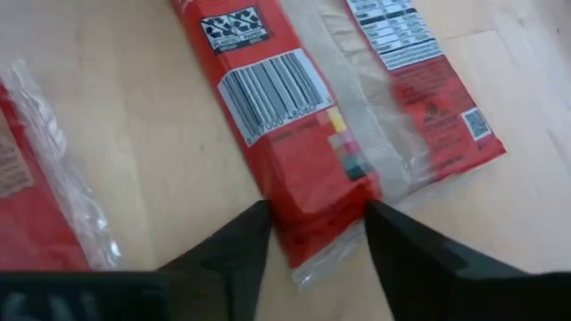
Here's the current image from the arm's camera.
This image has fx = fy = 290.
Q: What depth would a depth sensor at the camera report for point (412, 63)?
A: 123 millimeters.
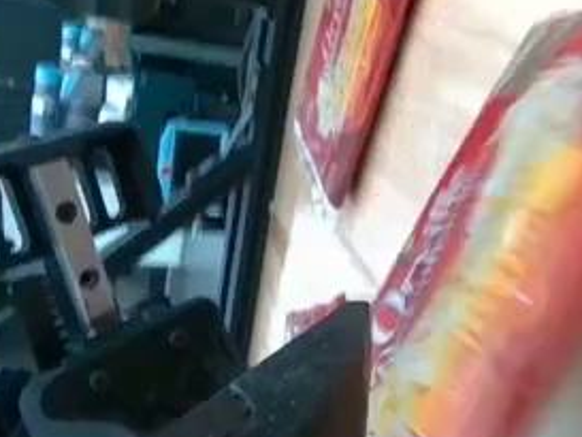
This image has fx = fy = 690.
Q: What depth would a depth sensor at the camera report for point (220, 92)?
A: 2486 millimeters.
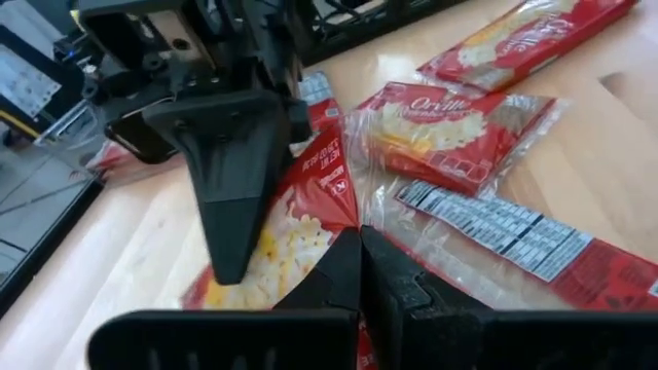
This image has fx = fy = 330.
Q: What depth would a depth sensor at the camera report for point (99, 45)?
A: 126 millimeters.
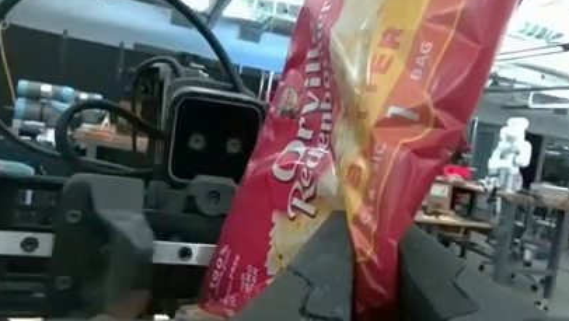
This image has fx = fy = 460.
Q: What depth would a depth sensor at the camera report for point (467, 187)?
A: 3683 millimeters.
